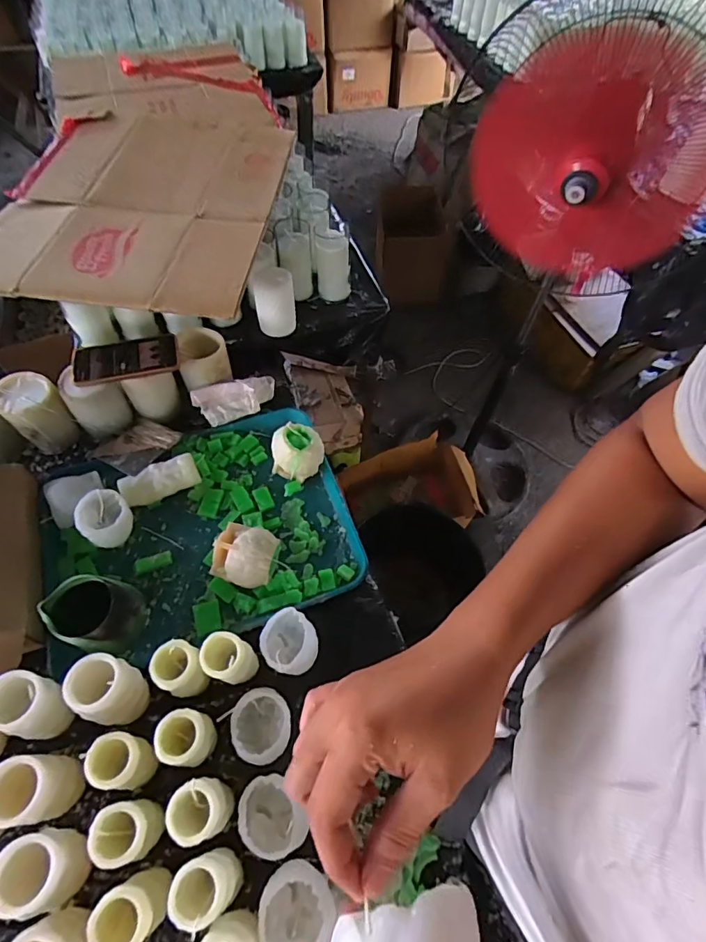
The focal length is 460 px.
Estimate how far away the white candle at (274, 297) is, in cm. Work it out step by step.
Edge pixels: (270, 266), (280, 338)
Physical span ~ 13.2 cm
Span in pixels = sqrt((280 - 270)**2 + (338 - 266)**2) = 73 px
Distance from the camera = focal length * physical span / span in pixels = 460 * 13.2 / 73 = 83.2 cm
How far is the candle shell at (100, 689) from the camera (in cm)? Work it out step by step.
Edge pixels: (61, 689), (149, 689)
Physical span ~ 10.4 cm
Span in pixels = 149 - 61 = 88 px
Distance from the camera = focal length * physical span / span in pixels = 460 * 10.4 / 88 = 54.4 cm
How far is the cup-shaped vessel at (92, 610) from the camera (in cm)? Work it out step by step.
Edge pixels: (37, 611), (147, 611)
Physical span ~ 13.9 cm
Span in pixels = 147 - 37 = 110 px
Distance from the camera = focal length * physical span / span in pixels = 460 * 13.9 / 110 = 58.1 cm
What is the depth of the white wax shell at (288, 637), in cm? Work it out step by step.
Edge pixels: (289, 607), (289, 675)
Physical span ~ 9.0 cm
Span in pixels = 675 - 607 = 68 px
Distance from the camera = focal length * physical span / span in pixels = 460 * 9.0 / 68 = 60.9 cm
